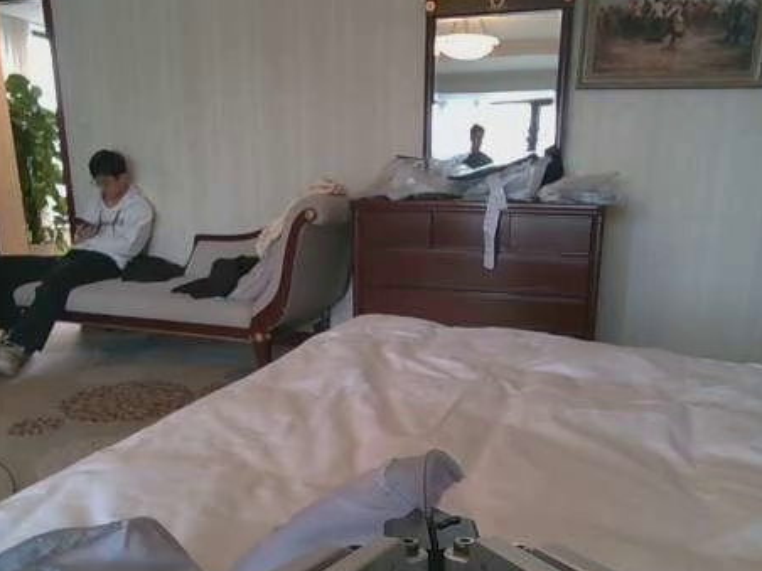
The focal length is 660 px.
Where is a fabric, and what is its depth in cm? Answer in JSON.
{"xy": [123, 224], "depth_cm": 400.1}
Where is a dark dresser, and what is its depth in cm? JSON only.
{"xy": [420, 270], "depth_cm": 314.5}
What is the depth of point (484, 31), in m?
3.179
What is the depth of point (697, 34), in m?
2.934
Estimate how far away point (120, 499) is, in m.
0.738
